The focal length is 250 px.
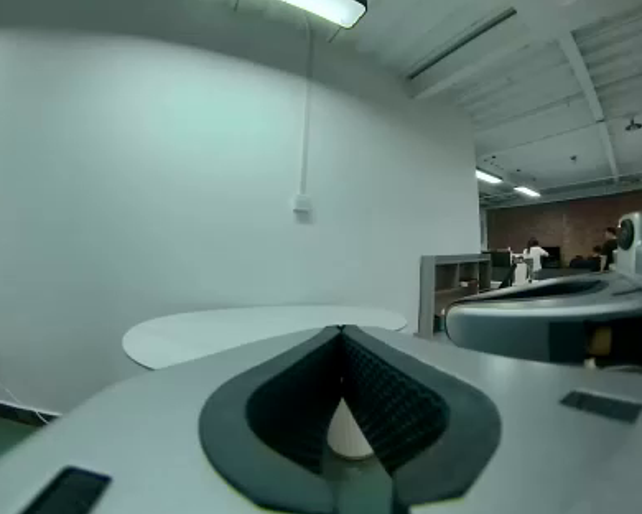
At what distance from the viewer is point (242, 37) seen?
1102 mm

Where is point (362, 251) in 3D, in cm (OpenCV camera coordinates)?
(26.7, -3.3, 157.6)

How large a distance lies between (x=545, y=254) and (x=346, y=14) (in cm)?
517.9

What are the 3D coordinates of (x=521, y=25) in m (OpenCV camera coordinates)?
(1.194, -1.304, 0.795)

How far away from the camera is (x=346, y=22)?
0.87 metres

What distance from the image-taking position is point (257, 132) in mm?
1223

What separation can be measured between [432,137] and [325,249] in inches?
54.46

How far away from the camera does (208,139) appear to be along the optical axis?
43.97 inches

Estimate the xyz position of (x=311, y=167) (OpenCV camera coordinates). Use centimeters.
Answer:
(-5.7, -52.3, 138.2)

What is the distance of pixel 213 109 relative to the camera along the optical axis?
1.11m

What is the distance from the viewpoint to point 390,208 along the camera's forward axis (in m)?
1.66

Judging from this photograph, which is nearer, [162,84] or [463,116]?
[162,84]

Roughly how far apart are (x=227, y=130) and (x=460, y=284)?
1967 mm

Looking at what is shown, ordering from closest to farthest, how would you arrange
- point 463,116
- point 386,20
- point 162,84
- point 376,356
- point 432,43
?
1. point 376,356
2. point 162,84
3. point 386,20
4. point 432,43
5. point 463,116

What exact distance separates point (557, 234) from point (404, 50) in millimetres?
5370

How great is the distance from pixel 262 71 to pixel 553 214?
20.164 ft

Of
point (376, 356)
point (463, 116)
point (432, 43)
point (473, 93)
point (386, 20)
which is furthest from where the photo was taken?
point (463, 116)

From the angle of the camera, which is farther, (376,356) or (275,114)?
(275,114)

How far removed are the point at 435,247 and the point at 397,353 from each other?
6.574 feet

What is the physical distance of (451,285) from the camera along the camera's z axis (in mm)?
1831

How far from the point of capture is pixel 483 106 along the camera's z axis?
6.305ft

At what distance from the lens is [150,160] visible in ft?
3.32
